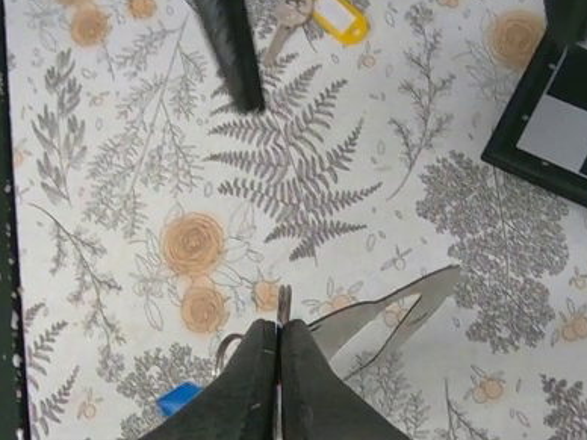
how far away is the spot at pixel (566, 266) from the camera in this shot
Answer:
Approximately 36.9 centimetres.
Estimate how far the spot at pixel (182, 357) lies from the spot at pixel (217, 111) in the physical scene.
Answer:
They're about 15.8 centimetres apart.
Camera-to-spot at pixel (217, 111) range?
Answer:
The camera is 42.4 centimetres from the spot at pixel (217, 111).
Let me know the depth of the spot at pixel (274, 50).
Answer:
Somewhere near 43.1 centimetres.
how far is the spot at pixel (274, 50) from the spot at pixel (513, 183) in real life
Answer:
Just about 17.2 centimetres.
Say the depth of the spot at pixel (182, 357).
Answer:
Around 38.3 centimetres.
what depth is the spot at pixel (466, 207) at
Answer:
Approximately 38.6 centimetres.
If I'm looking through this camera, how far away is the spot at pixel (513, 183)?
Answer:
The camera is 38.7 centimetres from the spot at pixel (513, 183).
